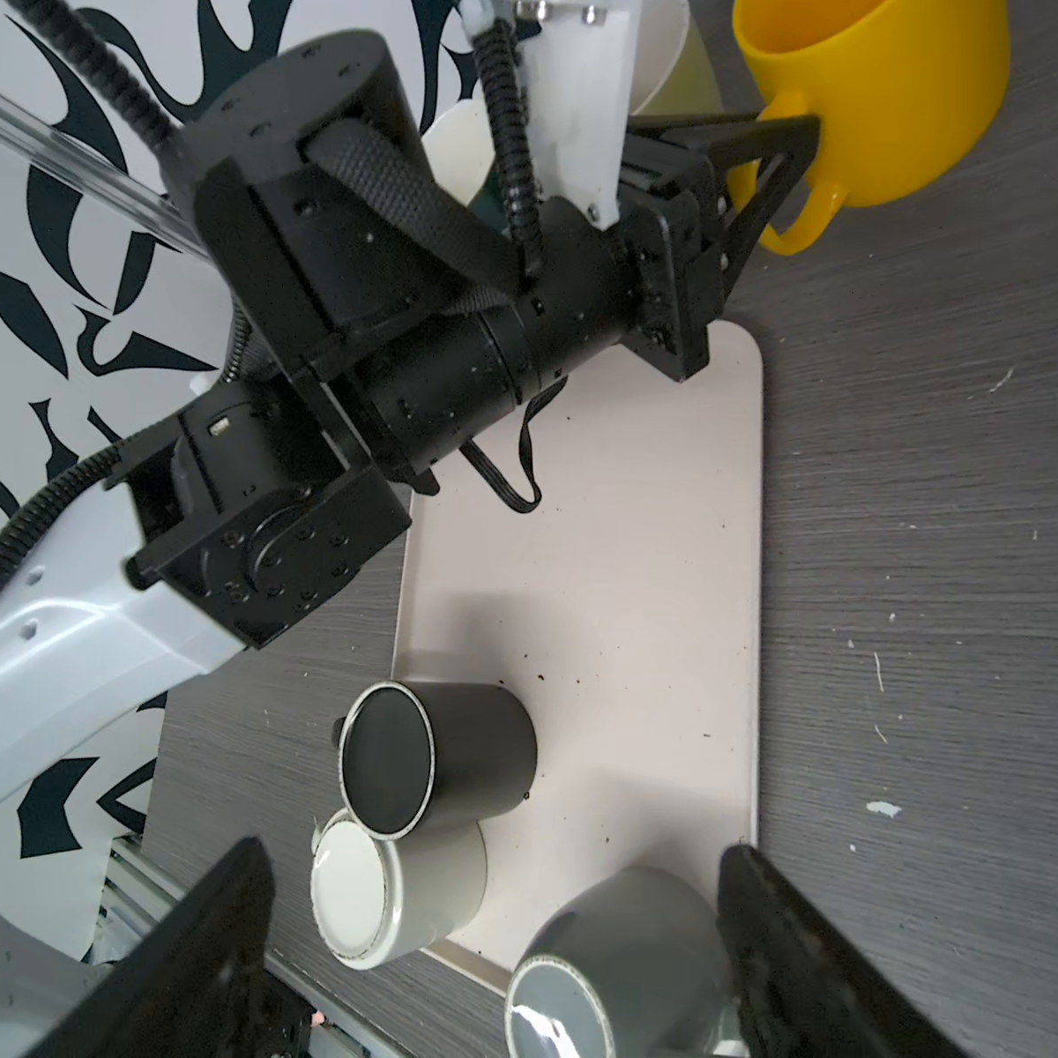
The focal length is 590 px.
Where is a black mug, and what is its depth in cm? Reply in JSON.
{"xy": [434, 743], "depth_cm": 31.7}
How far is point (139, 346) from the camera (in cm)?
76.6
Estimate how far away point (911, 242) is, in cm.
30.5
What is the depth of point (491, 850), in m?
0.392
